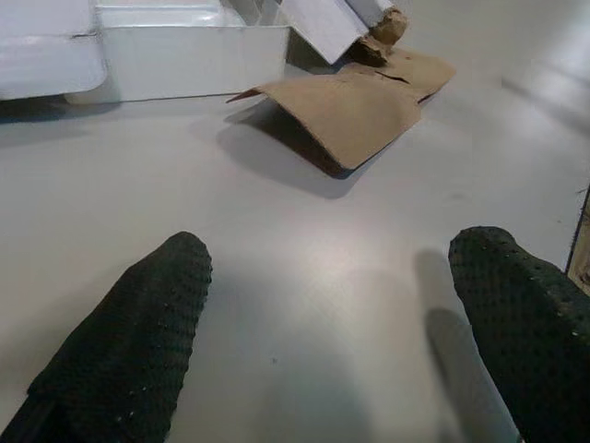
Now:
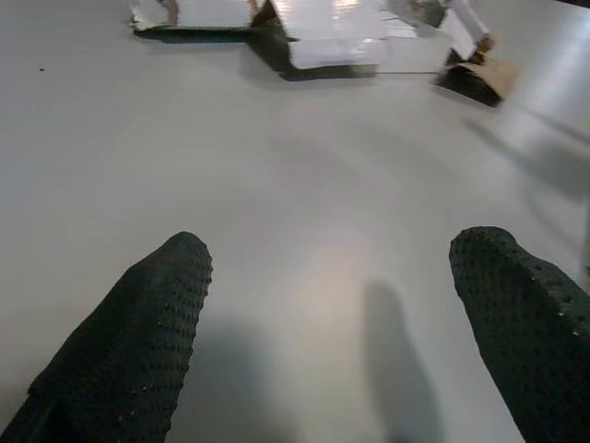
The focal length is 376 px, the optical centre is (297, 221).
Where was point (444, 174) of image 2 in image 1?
out of view
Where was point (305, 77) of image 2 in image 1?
out of view
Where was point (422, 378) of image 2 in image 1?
out of view
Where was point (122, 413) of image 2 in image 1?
on the gripper
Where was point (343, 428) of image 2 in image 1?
out of view
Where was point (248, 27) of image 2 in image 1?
out of view
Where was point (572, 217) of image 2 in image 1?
out of view
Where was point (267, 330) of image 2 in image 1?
out of view
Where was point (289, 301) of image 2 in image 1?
out of view
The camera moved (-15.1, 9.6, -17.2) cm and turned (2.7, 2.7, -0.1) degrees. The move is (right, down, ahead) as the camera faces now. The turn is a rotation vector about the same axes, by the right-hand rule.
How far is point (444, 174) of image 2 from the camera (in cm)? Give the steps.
In image 1: out of view, so can't triangulate
Depth by eye: about 21.8 cm
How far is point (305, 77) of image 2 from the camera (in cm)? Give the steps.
In image 1: out of view, so can't triangulate
Depth by eye: about 29.4 cm
